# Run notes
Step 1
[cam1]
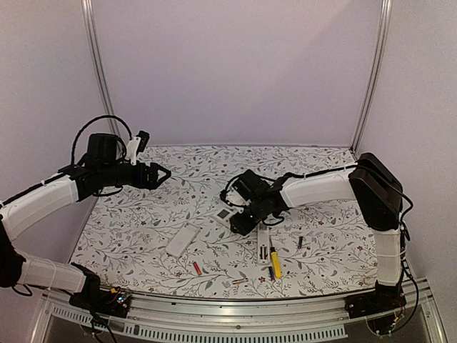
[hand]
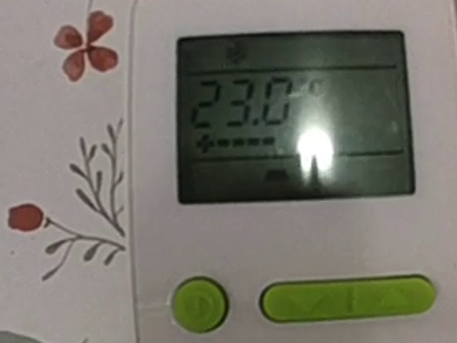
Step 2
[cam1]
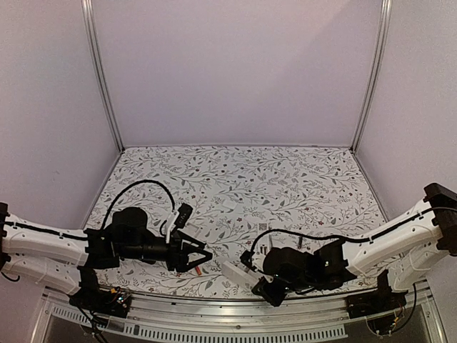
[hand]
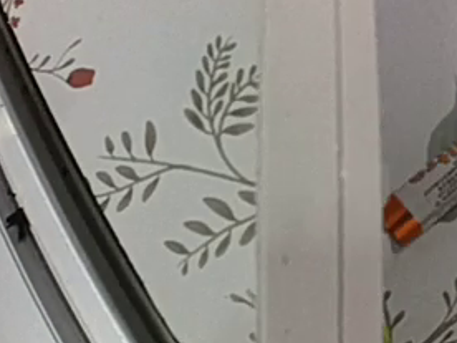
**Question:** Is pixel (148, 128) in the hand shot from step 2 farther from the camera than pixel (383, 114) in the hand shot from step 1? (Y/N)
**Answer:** Y.

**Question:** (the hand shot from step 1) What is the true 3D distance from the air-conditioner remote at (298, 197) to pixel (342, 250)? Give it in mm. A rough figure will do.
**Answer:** Roughly 10 millimeters.

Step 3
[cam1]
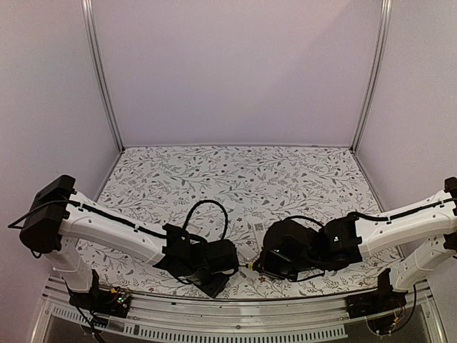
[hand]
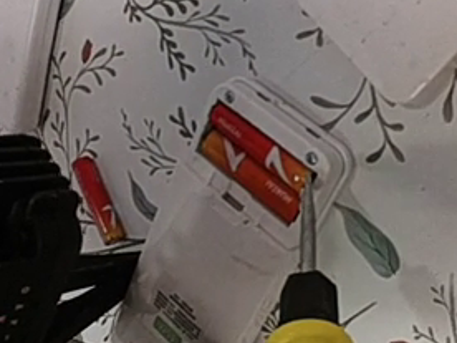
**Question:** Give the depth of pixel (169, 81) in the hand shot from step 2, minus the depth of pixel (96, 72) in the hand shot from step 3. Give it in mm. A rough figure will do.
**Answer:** -119 millimeters.

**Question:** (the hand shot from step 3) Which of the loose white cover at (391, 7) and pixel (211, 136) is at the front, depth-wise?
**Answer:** The loose white cover at (391, 7).

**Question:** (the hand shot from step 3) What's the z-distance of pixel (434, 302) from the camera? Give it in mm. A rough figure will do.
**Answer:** Roughly 162 millimeters.

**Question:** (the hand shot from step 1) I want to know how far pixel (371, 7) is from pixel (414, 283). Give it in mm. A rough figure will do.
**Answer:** Roughly 43 millimeters.

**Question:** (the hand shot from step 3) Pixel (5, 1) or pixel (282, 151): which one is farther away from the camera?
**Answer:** Pixel (5, 1).

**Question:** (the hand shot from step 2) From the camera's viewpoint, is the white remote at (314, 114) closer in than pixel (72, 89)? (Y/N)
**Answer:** Y.

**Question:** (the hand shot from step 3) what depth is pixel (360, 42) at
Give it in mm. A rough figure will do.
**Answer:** Roughly 157 millimeters.

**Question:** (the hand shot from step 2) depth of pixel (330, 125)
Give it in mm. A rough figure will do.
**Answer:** Roughly 67 millimeters.

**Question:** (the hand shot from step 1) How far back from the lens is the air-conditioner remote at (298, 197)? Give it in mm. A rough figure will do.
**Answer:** Roughly 79 millimeters.

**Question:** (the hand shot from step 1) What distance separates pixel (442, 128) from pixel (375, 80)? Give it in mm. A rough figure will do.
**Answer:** Roughly 13 millimeters.

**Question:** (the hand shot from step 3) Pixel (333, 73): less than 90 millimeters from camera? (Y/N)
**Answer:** N.

